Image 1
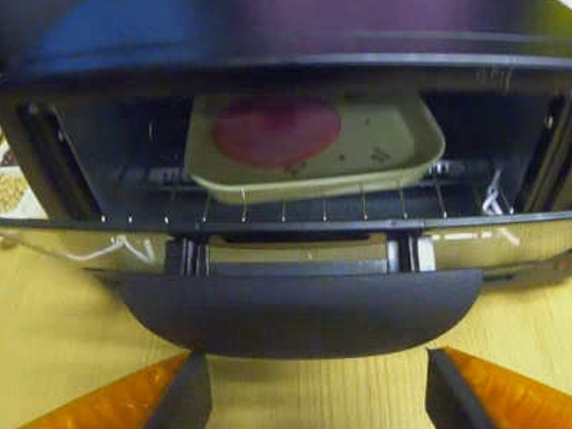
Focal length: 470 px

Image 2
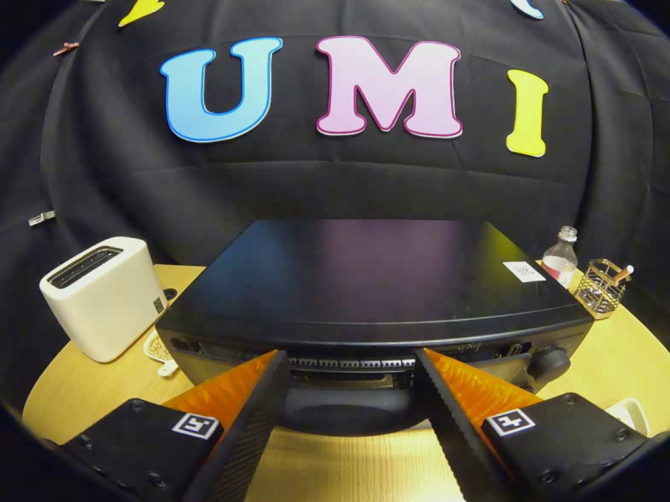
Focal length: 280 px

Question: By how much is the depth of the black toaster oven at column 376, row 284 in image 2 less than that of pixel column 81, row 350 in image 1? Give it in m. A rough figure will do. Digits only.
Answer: 0.05

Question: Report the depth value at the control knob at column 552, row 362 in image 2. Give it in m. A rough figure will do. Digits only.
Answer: 0.15

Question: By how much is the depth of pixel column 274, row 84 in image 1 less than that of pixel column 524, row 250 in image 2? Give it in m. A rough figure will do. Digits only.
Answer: 0.62

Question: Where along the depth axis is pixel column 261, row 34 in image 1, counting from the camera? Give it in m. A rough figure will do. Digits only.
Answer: 0.17

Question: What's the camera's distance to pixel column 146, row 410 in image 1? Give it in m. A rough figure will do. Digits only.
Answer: 0.12

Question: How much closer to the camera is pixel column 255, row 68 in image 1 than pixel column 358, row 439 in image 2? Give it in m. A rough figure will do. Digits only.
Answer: 0.08

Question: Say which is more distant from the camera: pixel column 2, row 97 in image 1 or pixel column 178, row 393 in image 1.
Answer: pixel column 2, row 97 in image 1

